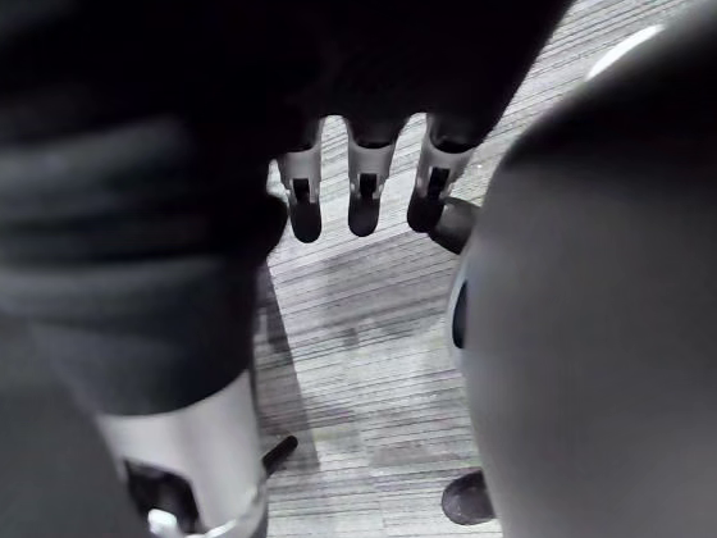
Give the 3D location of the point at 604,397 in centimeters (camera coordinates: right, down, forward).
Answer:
(6.5, 3.4, 10.6)

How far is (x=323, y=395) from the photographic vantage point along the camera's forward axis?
0.65 meters

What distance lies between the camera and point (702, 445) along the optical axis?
0.276ft

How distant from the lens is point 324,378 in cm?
64.4

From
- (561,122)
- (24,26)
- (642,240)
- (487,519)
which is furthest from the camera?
(487,519)

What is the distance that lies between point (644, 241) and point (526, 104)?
507 millimetres

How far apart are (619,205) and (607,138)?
0.02 m

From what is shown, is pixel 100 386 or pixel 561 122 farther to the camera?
pixel 561 122

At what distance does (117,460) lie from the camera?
0.220 ft

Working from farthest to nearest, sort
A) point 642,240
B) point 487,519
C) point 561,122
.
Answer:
point 487,519, point 561,122, point 642,240

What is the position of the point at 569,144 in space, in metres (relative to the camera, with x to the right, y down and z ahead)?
(0.069, -0.041, 0.134)

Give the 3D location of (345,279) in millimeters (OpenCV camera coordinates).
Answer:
(-22, 17, 621)

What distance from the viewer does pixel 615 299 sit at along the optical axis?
0.352 ft

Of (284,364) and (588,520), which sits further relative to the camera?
(284,364)

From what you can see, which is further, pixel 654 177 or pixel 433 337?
pixel 433 337

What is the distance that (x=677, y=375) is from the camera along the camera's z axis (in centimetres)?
9.1

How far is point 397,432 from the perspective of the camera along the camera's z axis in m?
0.62

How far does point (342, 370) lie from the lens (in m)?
0.63

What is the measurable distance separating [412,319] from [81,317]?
1.849ft

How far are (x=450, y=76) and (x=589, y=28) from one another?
588mm

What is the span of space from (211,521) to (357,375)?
0.57 metres

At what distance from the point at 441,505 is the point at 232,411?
0.65m

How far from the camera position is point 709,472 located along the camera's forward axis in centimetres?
8.2
